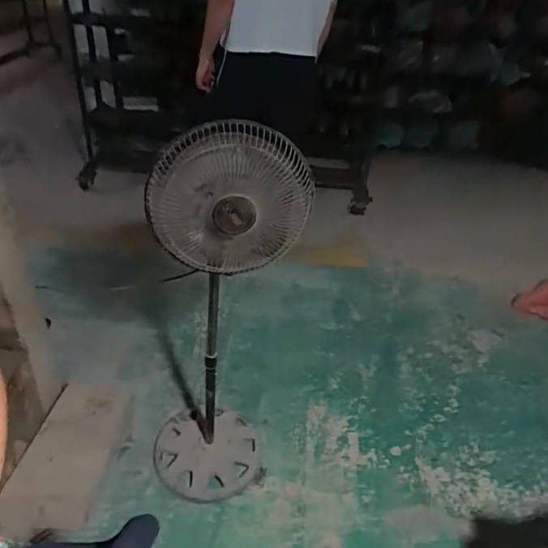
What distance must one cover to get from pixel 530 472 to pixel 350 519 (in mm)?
586

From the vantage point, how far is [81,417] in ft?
4.101

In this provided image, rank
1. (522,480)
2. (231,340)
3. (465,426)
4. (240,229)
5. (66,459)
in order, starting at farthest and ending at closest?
1. (231,340)
2. (465,426)
3. (522,480)
4. (66,459)
5. (240,229)

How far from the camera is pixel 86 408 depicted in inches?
50.25

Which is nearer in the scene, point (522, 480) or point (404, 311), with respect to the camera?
point (522, 480)

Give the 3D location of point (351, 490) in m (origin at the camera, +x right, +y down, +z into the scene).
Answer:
(0.212, 0.593, 1.267)

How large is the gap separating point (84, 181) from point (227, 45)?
1.248 meters

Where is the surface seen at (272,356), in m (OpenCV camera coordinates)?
(-0.004, 0.294, 1.651)

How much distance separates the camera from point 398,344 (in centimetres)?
177.6

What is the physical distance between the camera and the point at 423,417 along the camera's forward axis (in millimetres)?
1496

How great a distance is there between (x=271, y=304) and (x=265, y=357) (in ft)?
0.948

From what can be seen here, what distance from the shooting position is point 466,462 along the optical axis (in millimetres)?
1376

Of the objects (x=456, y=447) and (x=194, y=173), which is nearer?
(x=194, y=173)

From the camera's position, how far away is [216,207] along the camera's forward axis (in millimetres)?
734

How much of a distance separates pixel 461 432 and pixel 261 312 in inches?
32.67

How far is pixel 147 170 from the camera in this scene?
2162mm

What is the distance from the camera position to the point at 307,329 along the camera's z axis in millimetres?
1779

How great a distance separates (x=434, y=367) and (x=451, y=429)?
26.3 cm

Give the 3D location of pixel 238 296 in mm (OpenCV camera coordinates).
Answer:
(-146, 92, 1915)

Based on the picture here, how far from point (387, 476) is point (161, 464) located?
63.8 centimetres

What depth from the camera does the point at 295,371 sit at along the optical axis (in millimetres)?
1597

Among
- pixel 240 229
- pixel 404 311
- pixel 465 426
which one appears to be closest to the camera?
pixel 240 229

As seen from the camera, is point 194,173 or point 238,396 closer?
point 194,173
